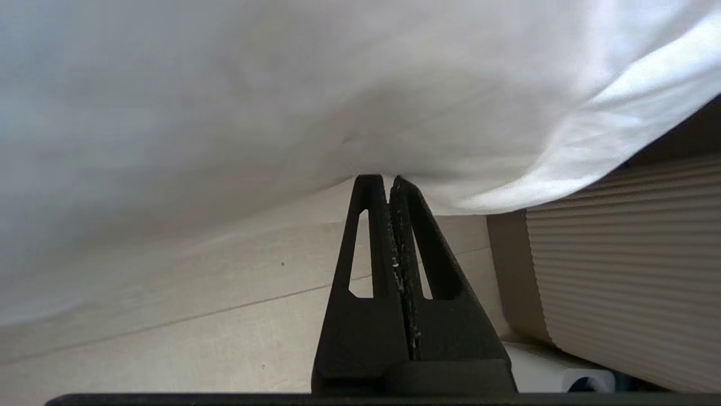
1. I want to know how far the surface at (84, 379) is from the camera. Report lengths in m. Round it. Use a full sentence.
From the lens, the surface at (84, 379) is about 0.45 meters away.
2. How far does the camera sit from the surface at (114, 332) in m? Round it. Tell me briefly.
The surface at (114, 332) sits 0.46 meters from the camera.
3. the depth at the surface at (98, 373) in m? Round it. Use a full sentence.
From the lens, the surface at (98, 373) is about 0.45 meters away.
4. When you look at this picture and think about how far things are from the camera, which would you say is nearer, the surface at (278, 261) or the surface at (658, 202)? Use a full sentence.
Of the surface at (278, 261) and the surface at (658, 202), nearest the camera position is the surface at (658, 202).
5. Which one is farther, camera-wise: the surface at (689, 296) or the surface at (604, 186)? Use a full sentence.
In terms of distance to the camera, between the surface at (689, 296) and the surface at (604, 186) the larger belongs to the surface at (604, 186).
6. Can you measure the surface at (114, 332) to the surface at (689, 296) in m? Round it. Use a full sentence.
The surface at (114, 332) and the surface at (689, 296) sit about 0.64 meters from each other.
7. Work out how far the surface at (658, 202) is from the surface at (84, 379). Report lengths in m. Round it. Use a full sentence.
A string stretched from the surface at (658, 202) to the surface at (84, 379) would measure 0.69 meters.
